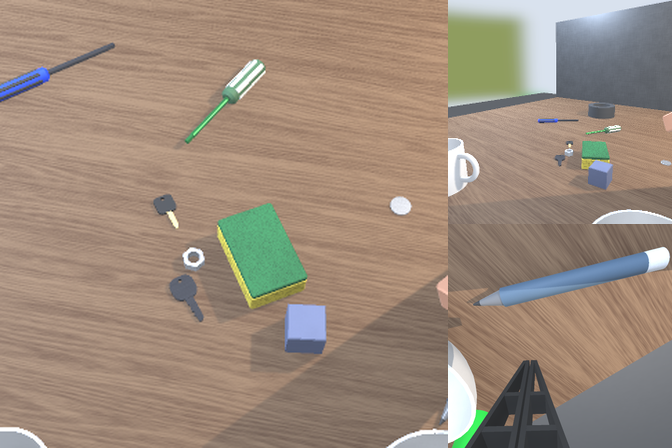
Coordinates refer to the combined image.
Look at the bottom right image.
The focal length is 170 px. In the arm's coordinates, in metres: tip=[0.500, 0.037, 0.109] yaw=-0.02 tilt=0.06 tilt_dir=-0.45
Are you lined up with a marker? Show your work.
Marker: pixel (579, 278)
Where the gripper would land: (532, 313)
Gap right in the picture ~ 0.034 m
Gap up in the picture ~ 0.030 m
Picture right, in the arm's axes = (cos(yaw), sin(yaw)) = (cos(-0.02), sin(-0.02)) = (1.000, -0.020)
Picture up, in the arm's axes = (-sin(yaw), cos(yaw)) = (0.020, 1.000)
Move = gap right * picture right + gap up * picture up = 0.034 * (1.000, -0.020) + 0.030 * (0.020, 1.000) = (0.035, 0.029) m
Goal = tip + move = (0.500, 0.037) + (0.035, 0.029) = (0.535, 0.066) m
Length of the move = sqrt(0.035**2 + 0.029**2) = 0.045 m
Lined up (within 0.02 m)? 0.045 >= 0.02, so no
